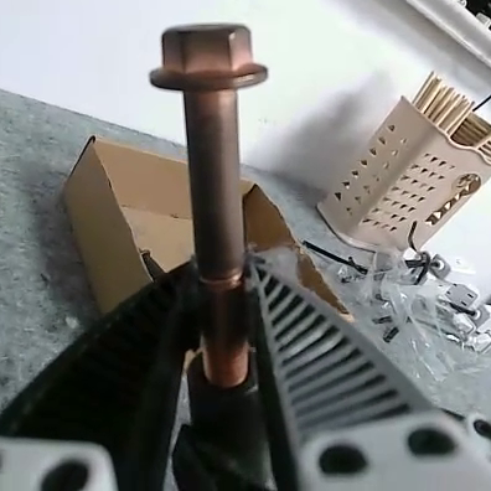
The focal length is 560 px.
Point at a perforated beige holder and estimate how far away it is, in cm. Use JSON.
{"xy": [432, 153], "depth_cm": 57.9}
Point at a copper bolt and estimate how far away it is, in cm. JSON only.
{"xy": [208, 62], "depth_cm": 10.0}
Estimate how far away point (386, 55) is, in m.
0.623
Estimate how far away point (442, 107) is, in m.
0.620
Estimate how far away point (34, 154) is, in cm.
40.3
